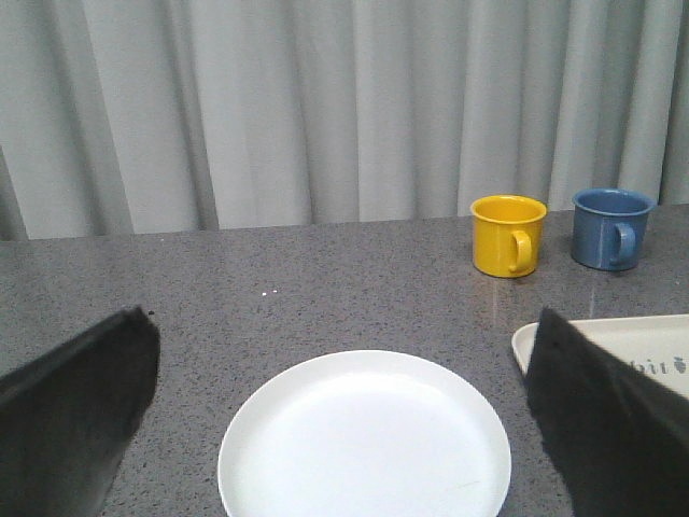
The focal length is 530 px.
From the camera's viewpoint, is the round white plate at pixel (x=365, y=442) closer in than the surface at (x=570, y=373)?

Nope

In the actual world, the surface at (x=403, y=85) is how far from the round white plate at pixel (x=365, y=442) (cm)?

~46.3 cm

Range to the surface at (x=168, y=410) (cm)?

~42.5 cm

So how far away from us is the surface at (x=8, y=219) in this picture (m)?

~0.776 m

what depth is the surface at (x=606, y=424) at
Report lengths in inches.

~3.0 in

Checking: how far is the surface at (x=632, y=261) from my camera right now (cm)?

~57.7 cm

